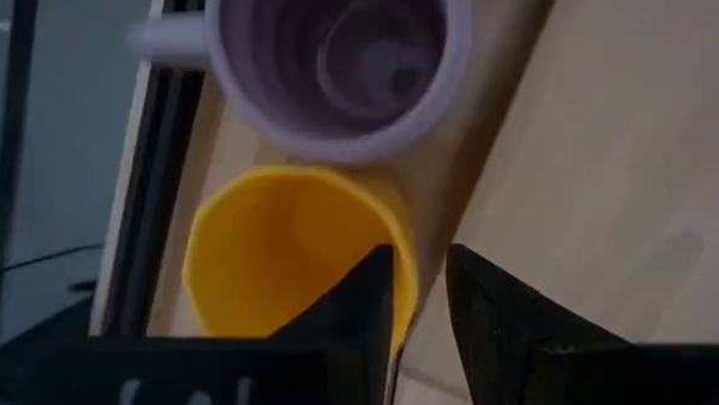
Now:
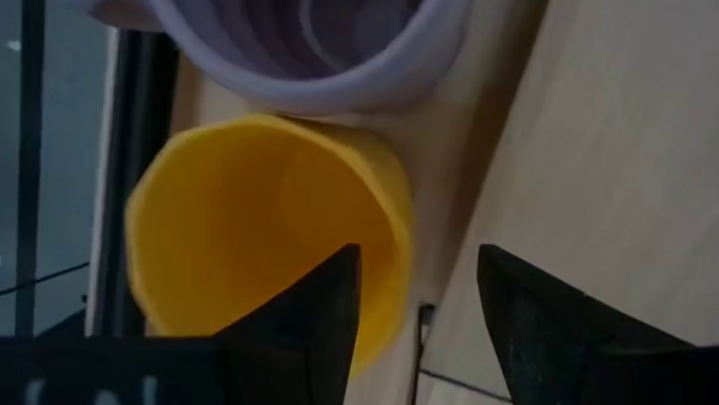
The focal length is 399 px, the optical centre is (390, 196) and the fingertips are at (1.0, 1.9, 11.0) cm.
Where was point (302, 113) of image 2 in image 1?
[320, 160]
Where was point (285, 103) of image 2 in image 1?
[310, 156]
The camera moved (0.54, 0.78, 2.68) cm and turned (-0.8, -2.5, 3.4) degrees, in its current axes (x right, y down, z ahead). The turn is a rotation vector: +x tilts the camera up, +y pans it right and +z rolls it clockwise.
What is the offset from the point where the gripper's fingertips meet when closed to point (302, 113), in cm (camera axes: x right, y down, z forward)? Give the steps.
In image 1: (320, 160)
Lens distortion: small
With the camera's turn undone = (320, 160) rotated by (0.8, 2.5, -3.4) degrees = (336, 158)
Disparity in y = 158 − 113 = 45 px
Pixels from centre = 158 − 196 = -38 px
Depth = (focal length × move down − pixels from centre × move ahead) ÷ disparity = (399 × 0.78 − (-38) × 2.68) ÷ 45 = (311.22 − (-101.84)) ÷ 45 = 413.06 ÷ 45 = 9.2 cm
Right of the camera = (x − centre x) × depth ÷ focal length = (302 − 390) × 9.2 ÷ 399 = -2.0 cm
Down from the camera = (y − centre y) × depth ÷ focal length = (113 − 196) × 9.2 ÷ 399 = -1.9 cm
Offset = (right, down, depth) − fingertips = (-2.0, -1.9, 9.2) − (1.0, 1.9, 11.0) = (-3.0, -3.8, -1.8) cm
If I closed now, would that point be between the fingertips? no
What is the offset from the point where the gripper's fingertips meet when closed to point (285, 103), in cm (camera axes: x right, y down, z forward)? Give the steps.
In image 1: (310, 156)
Lens distortion: small
With the camera's turn undone = (310, 156) rotated by (0.8, 2.5, -3.4) degrees = (325, 155)
Disparity in y = 155 − 103 = 52 px
Pixels from centre = 155 − 196 = -41 px
Depth = (focal length × move down − pixels from centre × move ahead) ÷ disparity = (399 × 0.78 − (-41) × 2.68) ÷ 52 = (311.22 − (-109.88)) ÷ 52 = 421.1 ÷ 52 = 8.1 cm
Right of the camera = (x − centre x) × depth ÷ focal length = (285 − 390) × 8.1 ÷ 399 = -2.1 cm
Down from the camera = (y − centre y) × depth ÷ focal length = (103 − 196) × 8.1 ÷ 399 = -1.9 cm
Offset = (right, down, depth) − fingertips = (-2.1, -1.9, 8.1) − (1.0, 1.9, 11.0) = (-3.1, -3.8, -2.9) cm
If I closed now, would that point be between the fingertips? no
